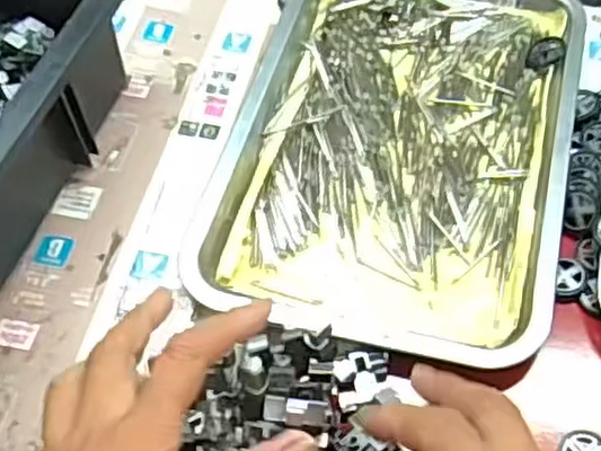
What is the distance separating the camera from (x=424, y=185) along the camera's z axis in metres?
0.482

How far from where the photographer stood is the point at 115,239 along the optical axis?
1.588 ft

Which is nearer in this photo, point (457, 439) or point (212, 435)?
point (457, 439)

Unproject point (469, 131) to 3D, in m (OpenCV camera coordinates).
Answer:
(0.113, -0.063, 0.505)

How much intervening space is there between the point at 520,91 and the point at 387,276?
173mm

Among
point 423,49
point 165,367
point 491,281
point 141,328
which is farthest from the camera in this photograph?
point 423,49

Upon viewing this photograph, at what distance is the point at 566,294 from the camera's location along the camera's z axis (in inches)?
17.10

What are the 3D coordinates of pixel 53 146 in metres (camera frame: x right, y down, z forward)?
(-0.149, -0.048, 0.486)

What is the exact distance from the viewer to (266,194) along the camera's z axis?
484mm

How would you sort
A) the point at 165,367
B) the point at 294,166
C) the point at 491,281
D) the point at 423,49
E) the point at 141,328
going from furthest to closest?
the point at 423,49 → the point at 294,166 → the point at 491,281 → the point at 141,328 → the point at 165,367

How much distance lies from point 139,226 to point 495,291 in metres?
0.220

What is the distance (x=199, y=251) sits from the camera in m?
0.452

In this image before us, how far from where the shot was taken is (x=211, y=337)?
34.6 cm

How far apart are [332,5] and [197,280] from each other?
245 mm

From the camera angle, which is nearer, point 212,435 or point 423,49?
point 212,435

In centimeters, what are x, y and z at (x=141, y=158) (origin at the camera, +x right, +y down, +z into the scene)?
(-10.3, -4.4, 51.8)

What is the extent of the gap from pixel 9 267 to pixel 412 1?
32.9 centimetres

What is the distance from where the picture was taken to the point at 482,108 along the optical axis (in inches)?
20.23

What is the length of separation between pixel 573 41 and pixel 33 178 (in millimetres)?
364

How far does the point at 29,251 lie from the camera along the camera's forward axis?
0.483 meters

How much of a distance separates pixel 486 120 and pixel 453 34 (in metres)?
0.080

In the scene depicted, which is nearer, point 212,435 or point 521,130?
point 212,435

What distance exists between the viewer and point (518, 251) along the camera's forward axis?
0.444 metres
